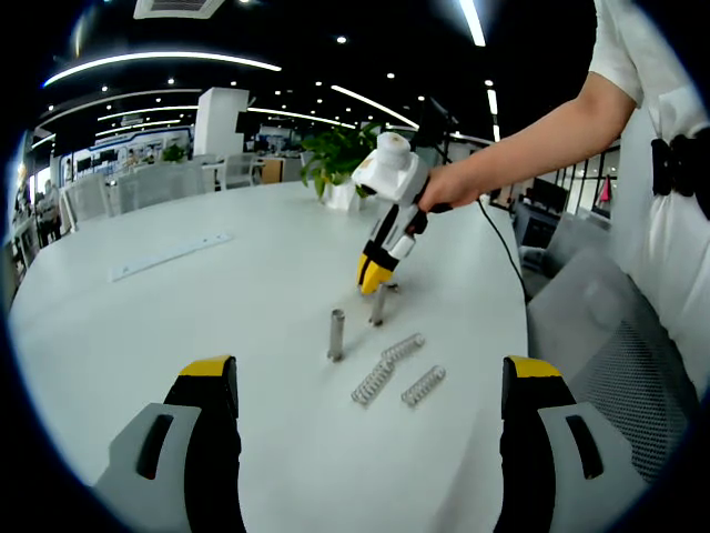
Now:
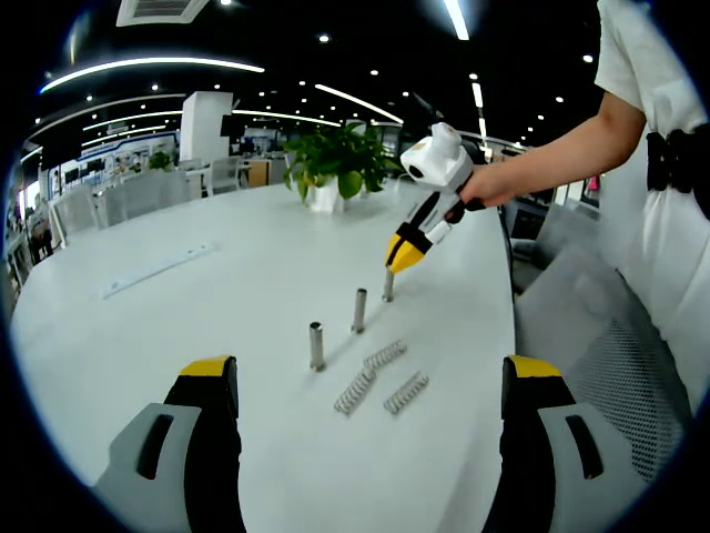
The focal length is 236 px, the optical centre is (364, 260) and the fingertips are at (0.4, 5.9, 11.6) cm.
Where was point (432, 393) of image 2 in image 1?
[447, 387]
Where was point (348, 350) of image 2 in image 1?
[367, 341]
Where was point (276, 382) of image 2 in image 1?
[291, 371]
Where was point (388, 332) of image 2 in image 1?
[406, 326]
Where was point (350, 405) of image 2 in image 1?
[368, 395]
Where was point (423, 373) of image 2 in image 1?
[440, 367]
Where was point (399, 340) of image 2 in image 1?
[417, 333]
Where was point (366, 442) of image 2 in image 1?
[383, 433]
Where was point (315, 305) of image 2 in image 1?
[332, 297]
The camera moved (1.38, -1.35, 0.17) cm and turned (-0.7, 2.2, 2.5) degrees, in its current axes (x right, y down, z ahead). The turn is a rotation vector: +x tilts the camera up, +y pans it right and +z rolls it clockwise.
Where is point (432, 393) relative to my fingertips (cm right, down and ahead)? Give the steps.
In image 1: (447, 387)
Lens distortion: too large to triangulate
Depth ≈ 20.3 cm
Right of the camera ≈ 6.8 cm
Down from the camera ≈ 13.4 cm
From the fingertips = (right, down, depth) - fingertips = (6.8, 13.4, 20.3) - (0.4, 5.9, 11.6) = (6.4, 7.5, 8.7) cm
Between the fingers? no
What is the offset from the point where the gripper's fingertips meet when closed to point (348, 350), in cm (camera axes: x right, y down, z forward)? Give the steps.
In image 1: (367, 341)
Lens distortion: too large to triangulate
Depth ≈ 25.0 cm
Right of the camera ≈ -1.8 cm
Down from the camera ≈ 10.0 cm
From the fingertips = (right, down, depth) - fingertips = (-1.8, 10.0, 25.0) - (0.4, 5.9, 11.6) = (-2.2, 4.1, 13.4) cm
Between the fingers? no
